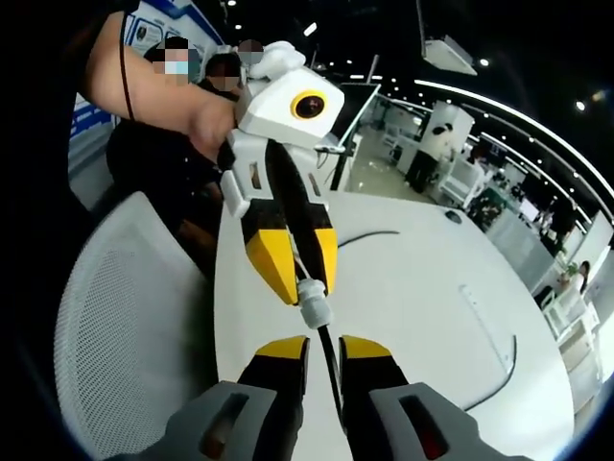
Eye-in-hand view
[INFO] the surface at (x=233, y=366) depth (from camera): 0.218m
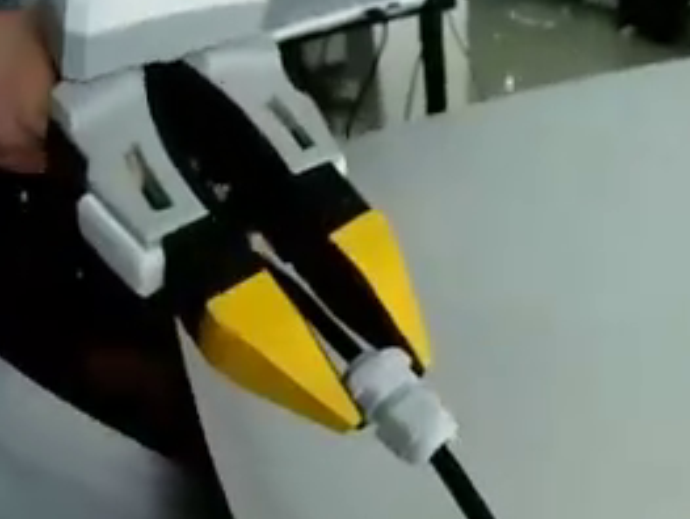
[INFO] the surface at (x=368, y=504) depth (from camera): 0.287m
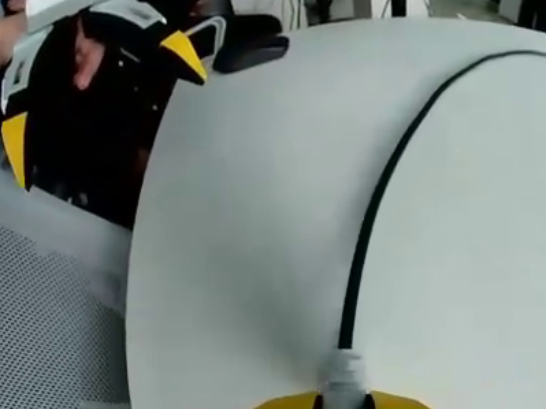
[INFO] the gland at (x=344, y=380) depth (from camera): 0.094m
